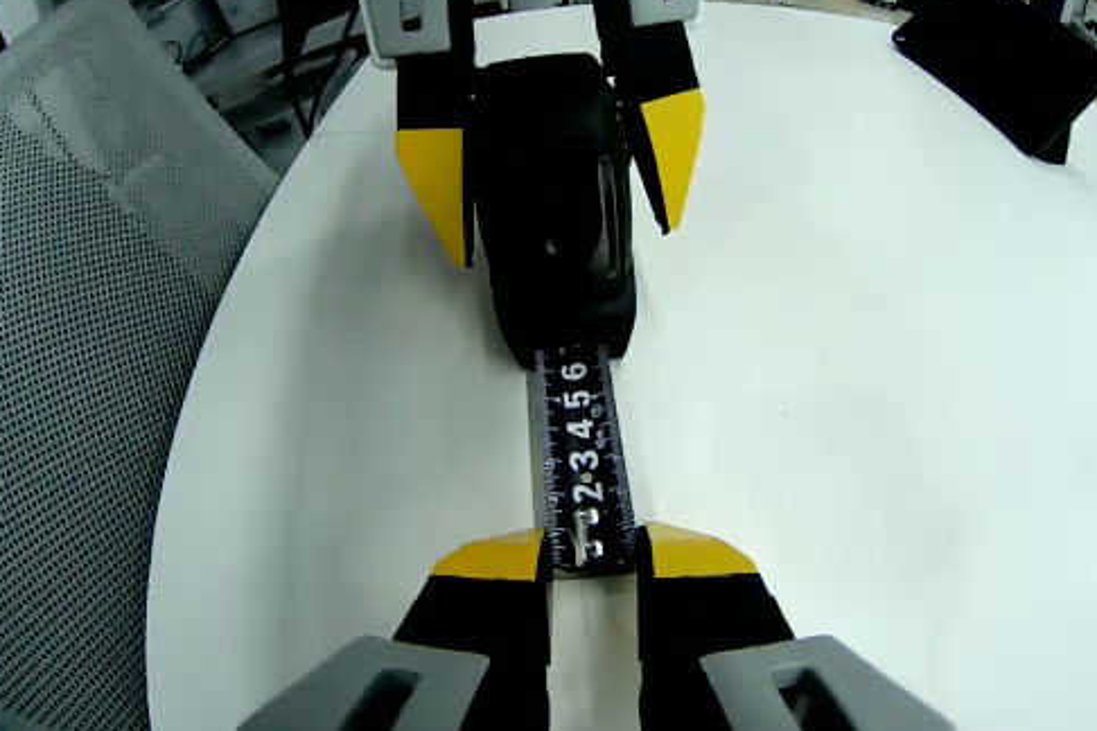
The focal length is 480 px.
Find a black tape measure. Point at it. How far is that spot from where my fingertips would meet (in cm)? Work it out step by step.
Where the fingertips would meet: pixel (595, 524), depth: about 12.5 cm
Black tape measure: pixel (574, 418), depth: about 13.8 cm
Forward = object depth - fingertip depth = 13.8 - 12.5 = 1.3 cm
Right of the fingertips: about -0.6 cm
Down from the fingertips: about -2.9 cm
Total distance = sqrt(forward^2 + right^2 + down^2) = sqrt(1.3^2 + (-0.6)^2 + (-2.9)^2) = 3.2 cm
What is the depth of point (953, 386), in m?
0.143
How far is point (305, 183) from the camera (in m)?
0.253
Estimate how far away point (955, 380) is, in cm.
14.5
